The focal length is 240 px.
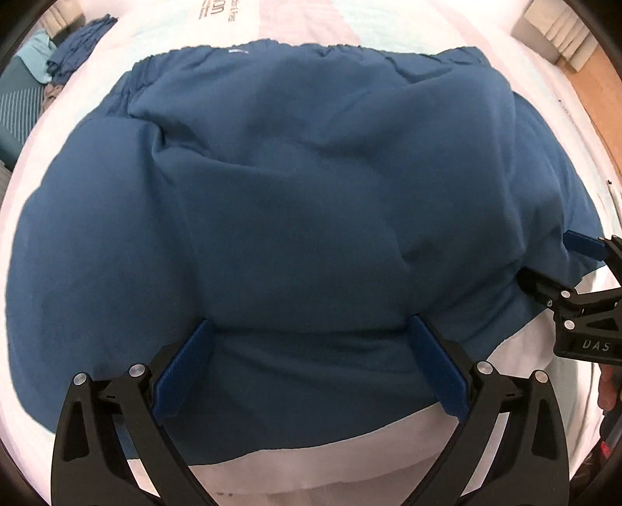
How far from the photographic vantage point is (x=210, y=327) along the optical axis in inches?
3.79

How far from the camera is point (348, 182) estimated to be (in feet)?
0.329

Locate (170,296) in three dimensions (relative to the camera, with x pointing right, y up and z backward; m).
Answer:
(-0.064, -0.018, -0.094)

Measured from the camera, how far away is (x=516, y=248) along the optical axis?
9.8cm

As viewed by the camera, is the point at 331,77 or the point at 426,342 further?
the point at 331,77

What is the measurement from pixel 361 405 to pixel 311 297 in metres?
0.057

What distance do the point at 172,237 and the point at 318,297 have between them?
0.073m

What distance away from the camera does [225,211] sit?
3.85 inches

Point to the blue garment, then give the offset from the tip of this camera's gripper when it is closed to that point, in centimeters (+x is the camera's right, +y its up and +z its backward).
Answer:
[303, 218], offset (-0.3, 5.0, 3.4)

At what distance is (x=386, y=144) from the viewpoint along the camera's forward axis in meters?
0.101

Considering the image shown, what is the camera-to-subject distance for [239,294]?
96 millimetres

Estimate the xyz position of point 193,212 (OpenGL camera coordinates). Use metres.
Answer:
(-0.054, 0.020, -0.100)

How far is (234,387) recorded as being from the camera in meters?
0.093

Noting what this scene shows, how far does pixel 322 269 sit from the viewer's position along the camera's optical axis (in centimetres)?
9.7

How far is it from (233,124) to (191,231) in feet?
0.184

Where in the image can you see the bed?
(329, 472)

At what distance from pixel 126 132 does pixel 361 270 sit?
167mm
